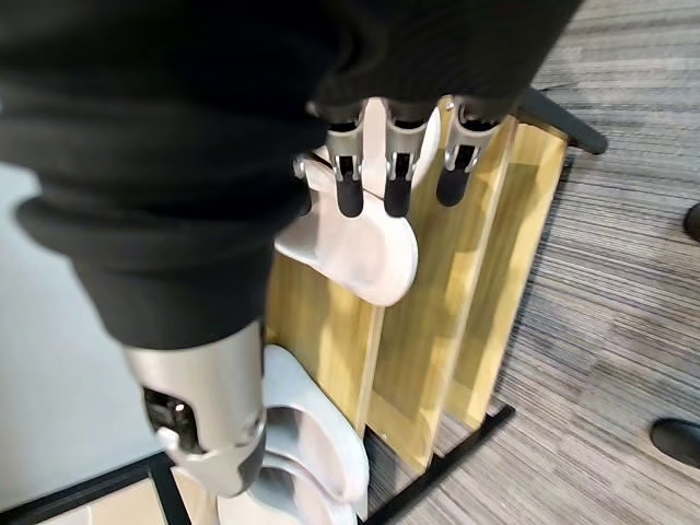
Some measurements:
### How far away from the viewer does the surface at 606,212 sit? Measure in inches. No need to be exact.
21 inches

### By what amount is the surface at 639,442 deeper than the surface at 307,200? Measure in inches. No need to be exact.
18 inches

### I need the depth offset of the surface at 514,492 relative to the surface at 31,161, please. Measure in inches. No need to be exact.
26 inches

